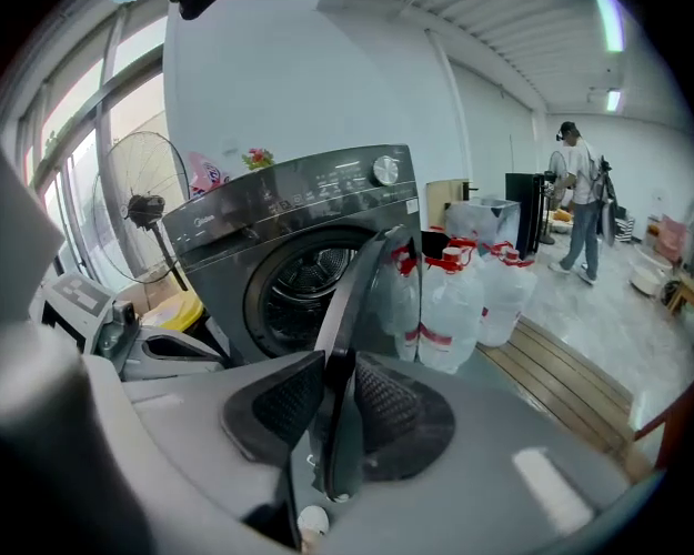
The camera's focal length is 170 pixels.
**Question:** How far away from the viewer does the spot at (198, 238) sit (inches)?
**Answer:** The camera depth at the spot at (198, 238) is 10.3 inches.

**Question:** the spot at (299, 226) further than 8 inches from cam
**Answer:** Yep.

**Question:** Please report the distance between the lens and the spot at (281, 199). (Unit: inches)
**Answer:** Judging by eye, the spot at (281, 199) is 11.2 inches from the camera.

**Question:** From this vantage point, how far off is the spot at (319, 120) (inches)?
**Answer:** Along the camera's viewing axis, the spot at (319, 120) is 30.6 inches out.

**Question:** So which is further, the spot at (450, 187) or the spot at (313, 129)?
**Answer:** Given the spot at (450, 187) and the spot at (313, 129), the farther one from the lens is the spot at (450, 187).

**Question:** Find the real distance, not the image one, between the spot at (198, 238) and the spot at (313, 129). (Unit: inches)
**Answer:** The distance of the spot at (198, 238) from the spot at (313, 129) is about 38.4 inches.

